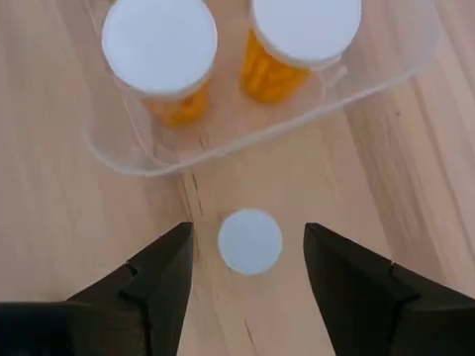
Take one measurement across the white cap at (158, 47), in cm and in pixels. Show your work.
Physical span ~ 4.7 cm
Endpoints: (102, 47), (216, 47)
Span in pixels = 216 - 102 = 114 px
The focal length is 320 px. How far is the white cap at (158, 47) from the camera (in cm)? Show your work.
Distance = focal length * physical span / span in pixels = 320 * 4.7 / 114 = 13.2 cm
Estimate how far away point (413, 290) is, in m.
0.062
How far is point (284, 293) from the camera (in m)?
0.195
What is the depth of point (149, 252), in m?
0.080
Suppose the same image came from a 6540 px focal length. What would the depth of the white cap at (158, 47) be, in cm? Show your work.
Distance = focal length * physical span / span in pixels = 6540 * 4.7 / 114 = 269.6 cm
